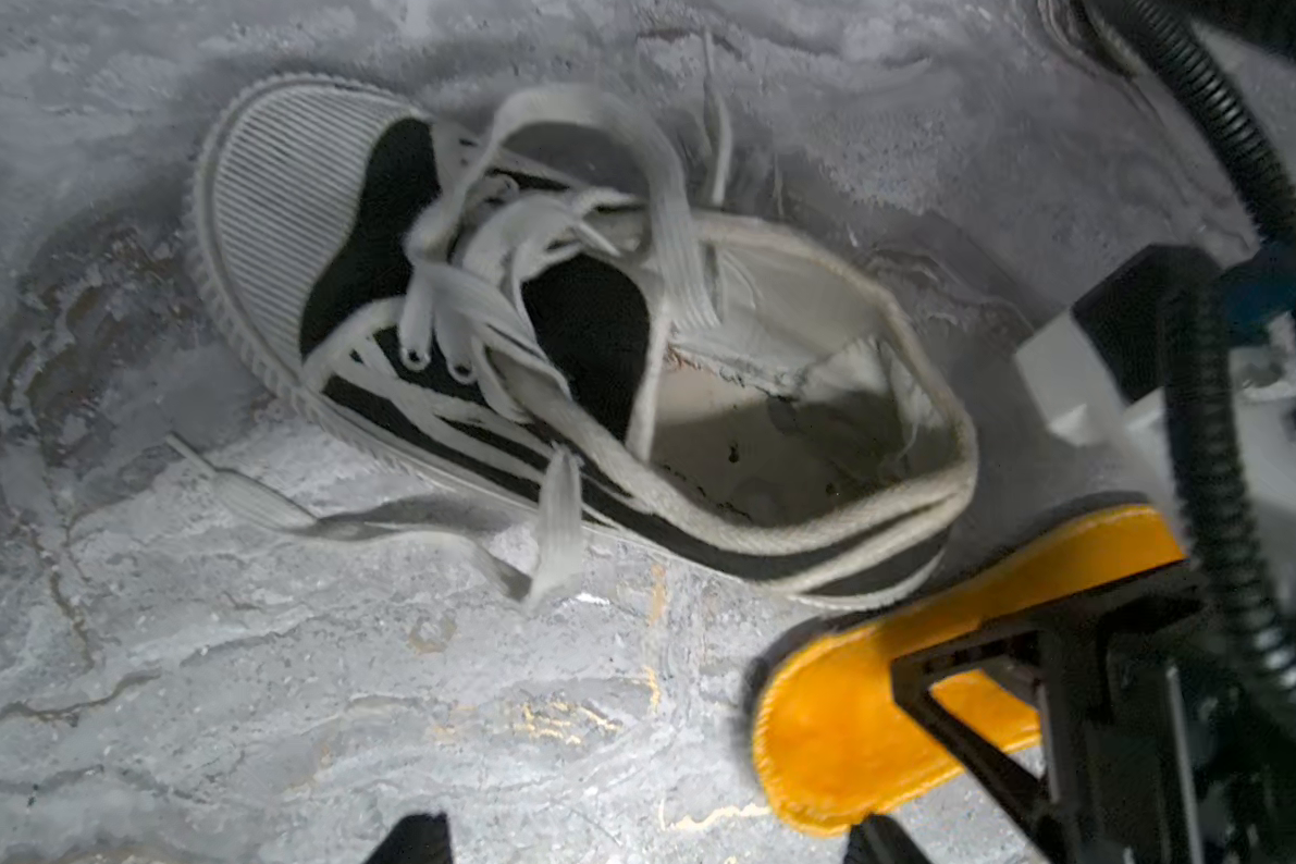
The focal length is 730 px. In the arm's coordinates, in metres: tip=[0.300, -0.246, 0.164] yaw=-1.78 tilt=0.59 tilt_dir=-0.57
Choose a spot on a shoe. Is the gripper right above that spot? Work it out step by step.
Shoe: pixel (628, 363)
Going straight down, the gripper lands at: (545, 653)
Offset right in the image: about 0.011 m
Offset up in the image: about 0.076 m
Image right, in the arm's axes = (cos(yaw), sin(yaw)) = (cos(-1.78), sin(-1.78)) = (-0.208, -0.978)
Image up, in the arm's axes = (-sin(yaw), cos(yaw)) = (0.978, -0.208)
Move = offset right * image right + offset up * image up = 0.011 * (-0.208, -0.978) + 0.076 * (0.978, -0.208) = (0.072, -0.027) m
New position = tip + move = (0.300, -0.246) + (0.072, -0.027) = (0.372, -0.273) m
Distance to move = sqrt(0.072^2 + (-0.027)^2) = 0.077 m
Lined up (within 0.02 m)? 0.077 >= 0.02, so no
